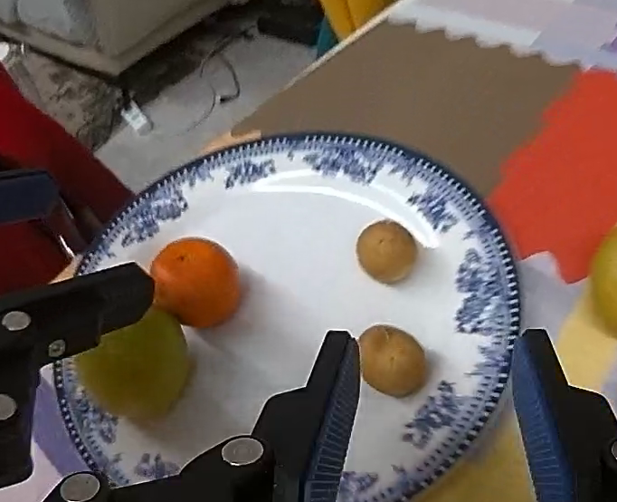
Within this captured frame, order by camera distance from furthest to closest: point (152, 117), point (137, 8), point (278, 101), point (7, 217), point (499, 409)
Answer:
point (152, 117) → point (137, 8) → point (278, 101) → point (499, 409) → point (7, 217)

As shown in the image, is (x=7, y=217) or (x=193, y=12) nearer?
(x=7, y=217)

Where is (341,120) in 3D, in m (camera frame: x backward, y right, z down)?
(-0.338, 0.019, -0.080)

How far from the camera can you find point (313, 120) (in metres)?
0.344

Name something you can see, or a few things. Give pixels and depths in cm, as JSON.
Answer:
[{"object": "blue-and-white plate", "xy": [473, 289], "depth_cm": 22.6}]

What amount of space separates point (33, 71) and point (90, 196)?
2295mm

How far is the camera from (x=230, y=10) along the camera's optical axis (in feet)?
7.118

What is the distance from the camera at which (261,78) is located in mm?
1780

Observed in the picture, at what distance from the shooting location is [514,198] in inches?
10.52

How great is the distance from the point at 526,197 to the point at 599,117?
84 mm

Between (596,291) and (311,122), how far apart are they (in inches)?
8.11

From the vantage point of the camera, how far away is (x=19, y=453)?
9.7cm

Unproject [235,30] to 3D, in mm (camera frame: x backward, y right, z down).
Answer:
(-2050, -311, -839)

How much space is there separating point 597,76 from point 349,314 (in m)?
0.236

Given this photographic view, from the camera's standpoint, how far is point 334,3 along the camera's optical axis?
1.184 metres

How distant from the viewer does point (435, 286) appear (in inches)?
9.31

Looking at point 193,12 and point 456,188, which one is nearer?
point 456,188

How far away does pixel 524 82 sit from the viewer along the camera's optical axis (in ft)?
1.082
